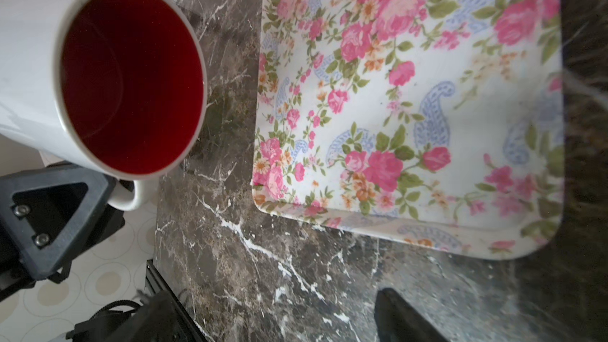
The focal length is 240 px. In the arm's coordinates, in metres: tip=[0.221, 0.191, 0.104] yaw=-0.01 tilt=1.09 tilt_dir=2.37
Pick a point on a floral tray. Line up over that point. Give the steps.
Floral tray: at (409, 135)
Spot straight below the gripper: (395, 270)
Offset right in the picture ≈ 0.019 m
Offset up in the picture ≈ 0.075 m
Picture right, in the arm's axes = (cos(yaw), sin(yaw)) = (cos(-0.01), sin(-0.01)) = (1.000, -0.010)
Picture up, in the arm's axes = (-sin(yaw), cos(yaw)) = (0.010, 1.000)
Move = offset right * picture right + offset up * picture up = 0.019 * (1.000, -0.010) + 0.075 * (0.010, 1.000) = (0.020, 0.075) m
New position = tip + move = (0.221, 0.191) + (0.020, 0.075) = (0.241, 0.266) m
Distance to move = sqrt(0.020^2 + 0.075^2) = 0.078 m
Lined up before the move (within 0.02 m)? 0.078 >= 0.02, so no
